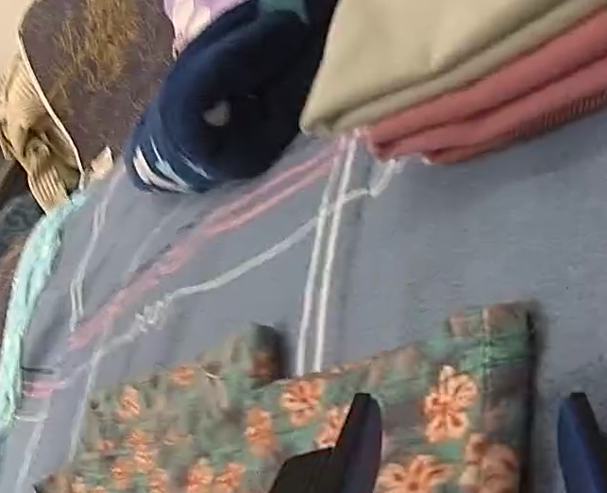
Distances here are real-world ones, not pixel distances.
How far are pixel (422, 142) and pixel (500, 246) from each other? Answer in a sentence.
A string stretched from pixel (422, 142) to pixel (500, 246) would measure 5.0 centimeters.

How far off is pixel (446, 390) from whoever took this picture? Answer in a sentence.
Pixel (446, 390) appears at a camera distance of 14.4 centimeters.

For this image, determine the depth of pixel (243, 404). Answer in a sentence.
In camera coordinates, pixel (243, 404) has a depth of 23.0 centimeters.

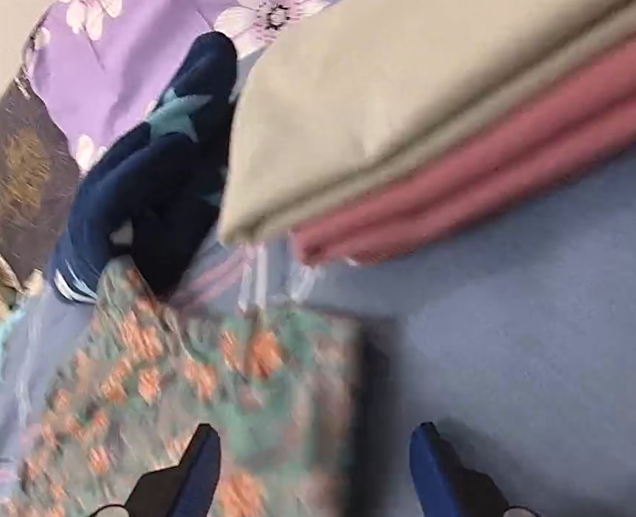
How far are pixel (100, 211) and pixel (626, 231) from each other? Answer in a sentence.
A string stretched from pixel (100, 211) to pixel (626, 231) would measure 27.1 centimeters.

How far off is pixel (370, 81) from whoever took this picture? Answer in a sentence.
Pixel (370, 81) appears at a camera distance of 12.8 centimeters.

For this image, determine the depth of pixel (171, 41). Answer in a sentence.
In camera coordinates, pixel (171, 41) has a depth of 76.8 centimeters.

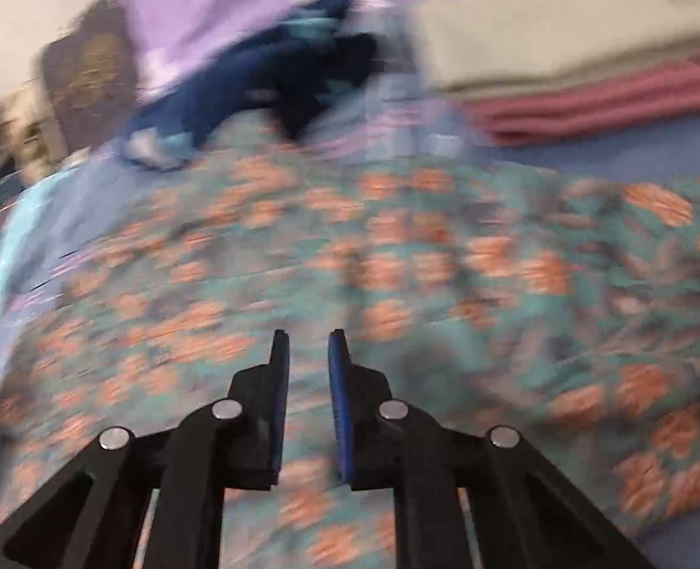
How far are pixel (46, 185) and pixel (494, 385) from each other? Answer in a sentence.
A string stretched from pixel (46, 185) to pixel (494, 385) would measure 86.0 centimeters.

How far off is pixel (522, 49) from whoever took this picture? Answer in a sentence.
Pixel (522, 49) appears at a camera distance of 13.5 centimeters.

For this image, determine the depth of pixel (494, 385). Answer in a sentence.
In camera coordinates, pixel (494, 385) has a depth of 11.1 centimeters.

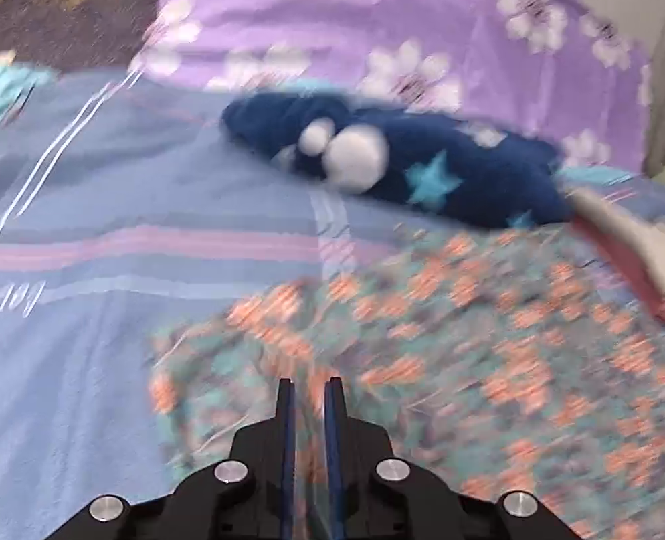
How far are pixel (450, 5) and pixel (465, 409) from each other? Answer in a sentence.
A string stretched from pixel (450, 5) to pixel (465, 409) would measure 95.5 centimeters.

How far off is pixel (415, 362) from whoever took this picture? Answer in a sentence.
Pixel (415, 362) appears at a camera distance of 24.5 centimeters.

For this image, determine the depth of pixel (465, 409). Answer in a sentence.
In camera coordinates, pixel (465, 409) has a depth of 22.7 centimeters.

